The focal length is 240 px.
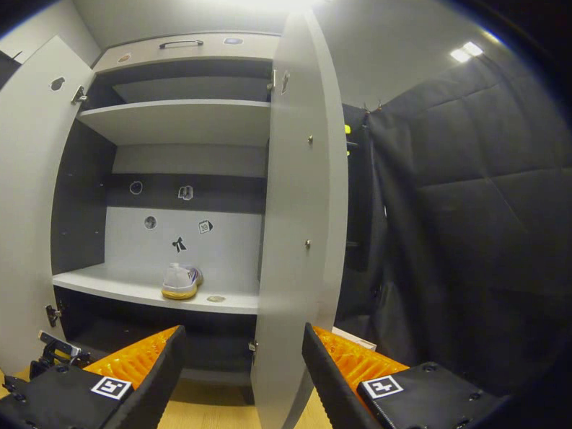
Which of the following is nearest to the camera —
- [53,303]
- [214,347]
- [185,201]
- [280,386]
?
[280,386]

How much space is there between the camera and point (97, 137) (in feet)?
1.464

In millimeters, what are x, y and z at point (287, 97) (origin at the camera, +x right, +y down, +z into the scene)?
(9, -181, 280)

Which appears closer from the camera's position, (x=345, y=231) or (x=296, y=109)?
(x=345, y=231)

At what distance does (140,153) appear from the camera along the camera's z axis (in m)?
0.597

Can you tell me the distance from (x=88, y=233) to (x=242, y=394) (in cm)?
62.7

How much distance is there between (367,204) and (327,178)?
3.153 ft

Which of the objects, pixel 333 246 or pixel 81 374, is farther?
pixel 333 246

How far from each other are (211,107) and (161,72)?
0.733ft

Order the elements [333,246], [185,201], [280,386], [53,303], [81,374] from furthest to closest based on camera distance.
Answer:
[185,201] → [53,303] → [280,386] → [333,246] → [81,374]

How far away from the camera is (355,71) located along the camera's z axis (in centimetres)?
104.1

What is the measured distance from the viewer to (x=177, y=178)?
2.030 ft

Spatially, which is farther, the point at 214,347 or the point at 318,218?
the point at 214,347

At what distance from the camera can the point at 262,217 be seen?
2.177 ft

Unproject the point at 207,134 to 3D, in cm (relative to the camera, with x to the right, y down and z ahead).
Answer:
(-20.2, -25.1, 56.7)

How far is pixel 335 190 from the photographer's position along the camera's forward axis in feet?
0.480

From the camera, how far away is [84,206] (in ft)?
1.406

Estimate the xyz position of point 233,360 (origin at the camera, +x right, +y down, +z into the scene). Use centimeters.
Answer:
(-11.2, 40.2, 45.0)

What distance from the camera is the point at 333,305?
142 mm

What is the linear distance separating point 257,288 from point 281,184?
13.66 inches

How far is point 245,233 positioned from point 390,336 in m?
0.835

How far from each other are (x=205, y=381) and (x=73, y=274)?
0.438m

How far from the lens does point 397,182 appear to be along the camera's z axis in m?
0.942
